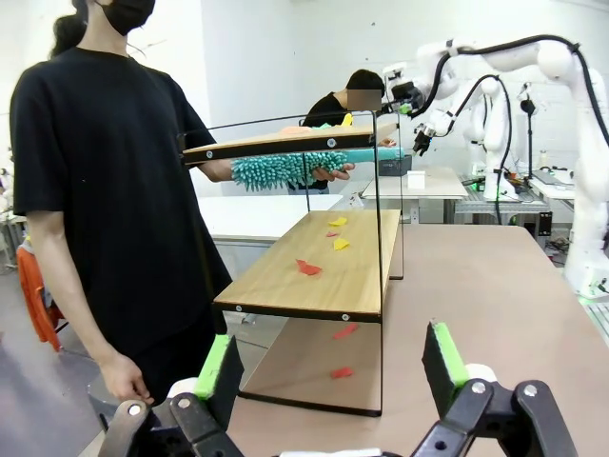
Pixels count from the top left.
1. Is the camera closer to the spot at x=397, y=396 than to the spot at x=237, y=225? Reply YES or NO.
YES
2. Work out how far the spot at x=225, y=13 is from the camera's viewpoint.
around 76.5 in
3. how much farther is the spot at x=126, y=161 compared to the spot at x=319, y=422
around 5.5 in
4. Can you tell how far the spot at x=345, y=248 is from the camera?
around 20.4 in
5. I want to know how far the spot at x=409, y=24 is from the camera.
around 116.6 in
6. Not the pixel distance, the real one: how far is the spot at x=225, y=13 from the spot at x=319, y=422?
around 93.9 in
